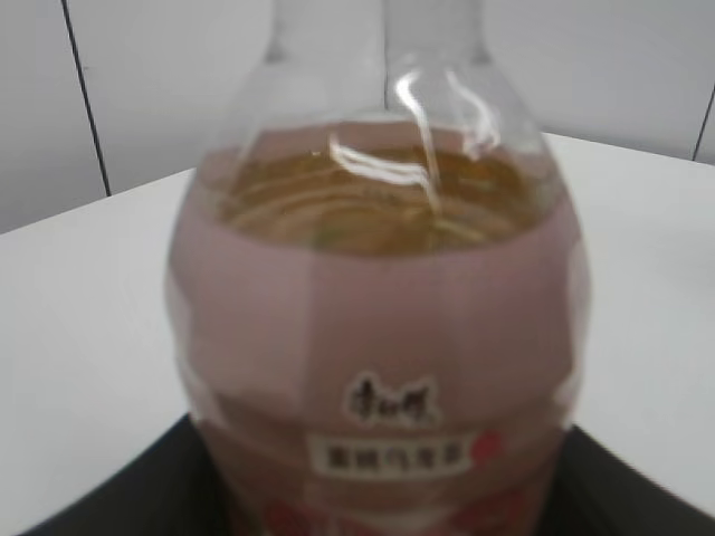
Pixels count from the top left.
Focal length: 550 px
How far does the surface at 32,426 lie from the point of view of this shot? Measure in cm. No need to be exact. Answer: 26 centimeters
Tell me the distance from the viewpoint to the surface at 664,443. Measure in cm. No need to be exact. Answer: 25 centimeters
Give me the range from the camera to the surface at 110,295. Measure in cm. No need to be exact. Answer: 35 centimeters
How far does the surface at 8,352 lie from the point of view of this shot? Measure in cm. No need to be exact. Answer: 30 centimeters
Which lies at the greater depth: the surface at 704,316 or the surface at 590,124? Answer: the surface at 590,124
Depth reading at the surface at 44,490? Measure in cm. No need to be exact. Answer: 23 centimeters
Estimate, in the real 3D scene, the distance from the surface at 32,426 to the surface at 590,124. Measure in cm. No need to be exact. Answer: 61 centimeters
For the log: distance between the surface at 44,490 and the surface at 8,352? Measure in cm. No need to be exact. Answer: 11 centimeters
